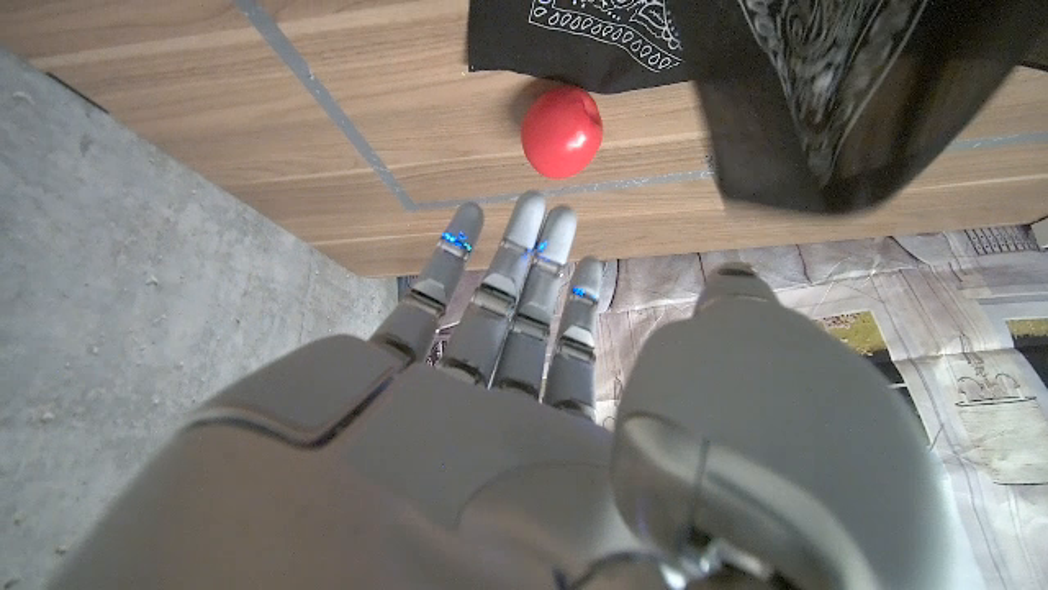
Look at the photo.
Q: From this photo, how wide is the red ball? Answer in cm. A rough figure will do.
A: about 8 centimeters
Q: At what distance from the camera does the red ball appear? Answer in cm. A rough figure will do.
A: about 33 centimeters
